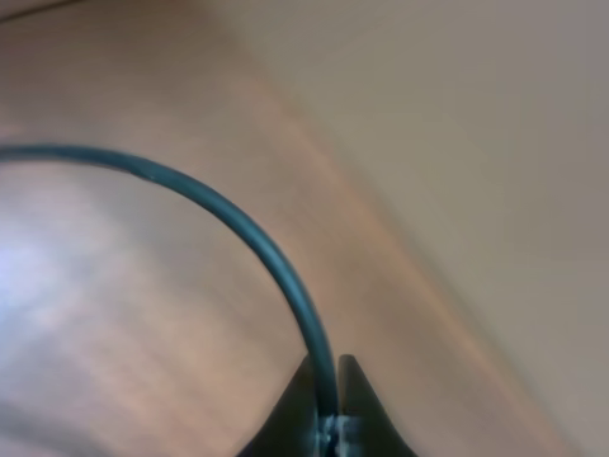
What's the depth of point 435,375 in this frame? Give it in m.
0.55 m
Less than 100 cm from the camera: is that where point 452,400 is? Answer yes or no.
yes
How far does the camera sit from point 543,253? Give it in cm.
46 cm
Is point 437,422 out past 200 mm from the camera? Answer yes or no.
yes
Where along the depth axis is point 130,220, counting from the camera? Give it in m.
0.42 m
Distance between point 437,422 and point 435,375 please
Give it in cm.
6 cm
